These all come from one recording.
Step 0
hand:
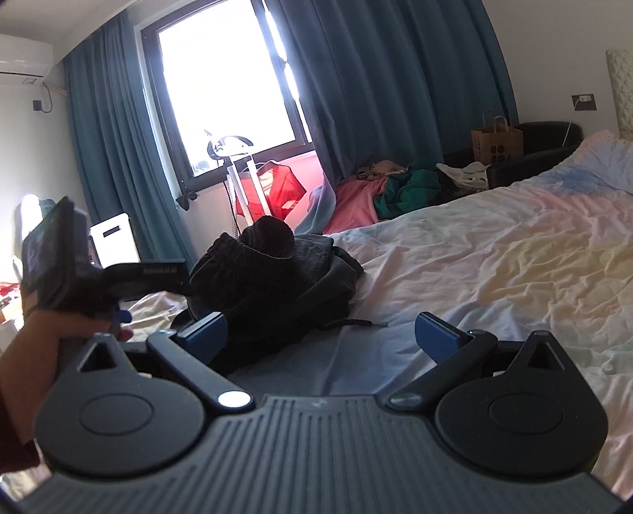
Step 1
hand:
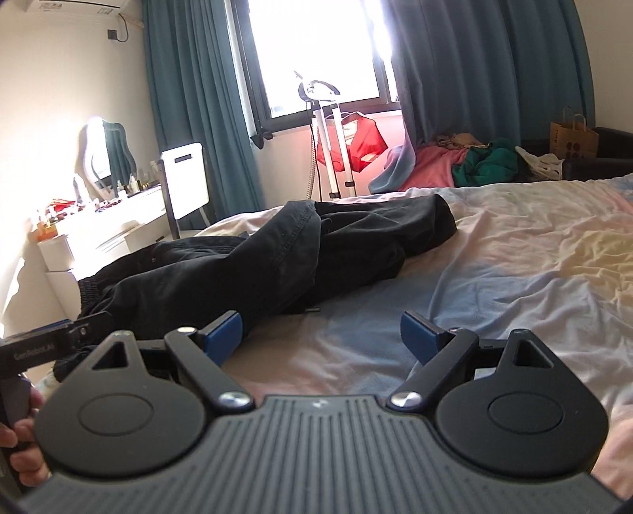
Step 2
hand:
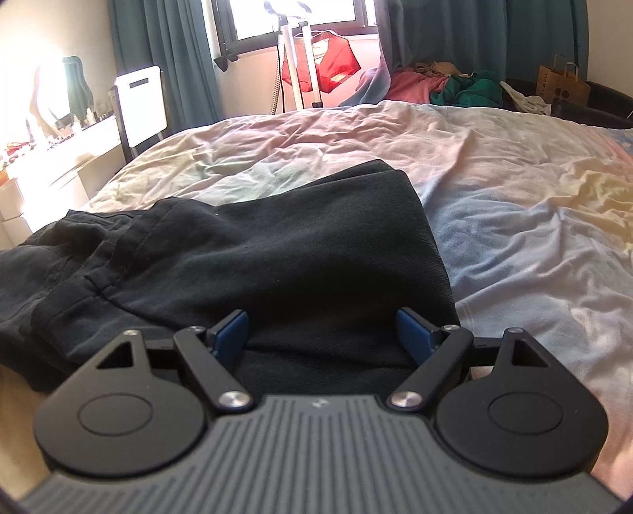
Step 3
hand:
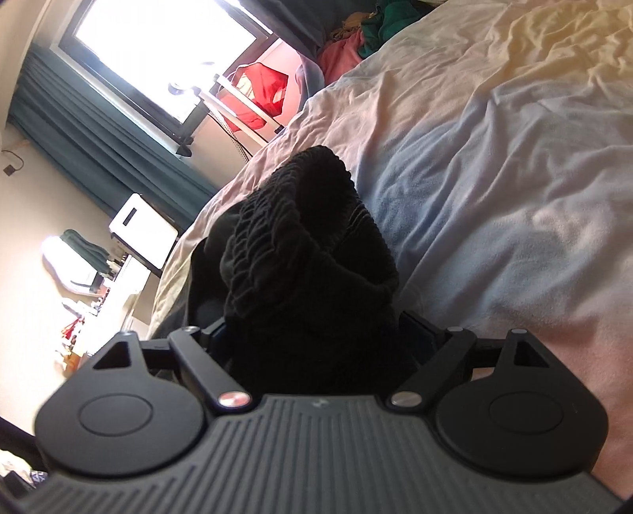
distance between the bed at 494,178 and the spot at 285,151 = 0.446 metres
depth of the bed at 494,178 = 0.184 metres
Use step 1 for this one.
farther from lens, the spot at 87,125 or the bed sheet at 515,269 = the spot at 87,125
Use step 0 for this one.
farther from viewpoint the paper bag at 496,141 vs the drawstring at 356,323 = the paper bag
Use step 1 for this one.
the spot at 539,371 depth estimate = 0.056 metres
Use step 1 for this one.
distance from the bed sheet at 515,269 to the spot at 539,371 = 0.423 metres
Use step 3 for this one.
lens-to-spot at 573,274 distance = 0.110 metres
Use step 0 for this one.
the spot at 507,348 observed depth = 0.076 metres
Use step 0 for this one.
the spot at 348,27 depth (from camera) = 1.427 metres
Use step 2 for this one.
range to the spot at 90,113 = 1.185 metres
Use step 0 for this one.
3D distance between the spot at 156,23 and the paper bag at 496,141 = 2.527 metres
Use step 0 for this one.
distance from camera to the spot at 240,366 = 0.396 metres
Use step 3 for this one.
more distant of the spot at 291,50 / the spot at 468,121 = the spot at 291,50
